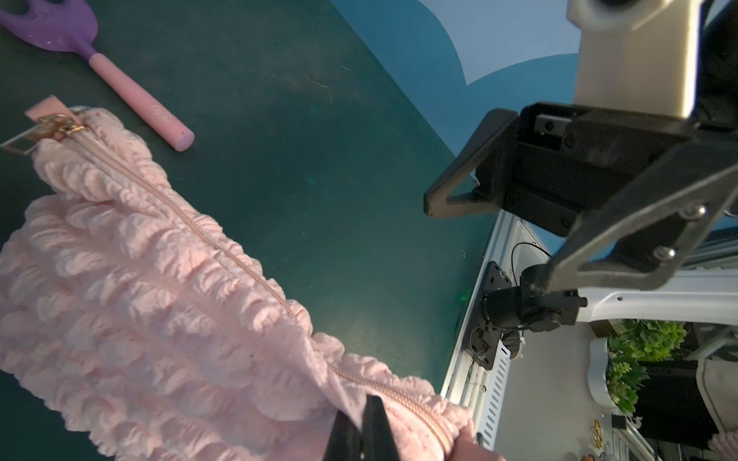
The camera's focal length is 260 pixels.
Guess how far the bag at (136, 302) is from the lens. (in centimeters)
11.8 centimeters.
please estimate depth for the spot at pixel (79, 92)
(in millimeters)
257 millimeters.
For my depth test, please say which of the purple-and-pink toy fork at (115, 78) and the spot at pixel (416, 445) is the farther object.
The purple-and-pink toy fork at (115, 78).
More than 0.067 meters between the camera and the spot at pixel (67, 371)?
Yes.
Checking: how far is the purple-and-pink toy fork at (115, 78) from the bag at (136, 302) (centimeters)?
26.2 centimeters.
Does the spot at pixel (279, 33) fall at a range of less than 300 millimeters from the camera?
No.
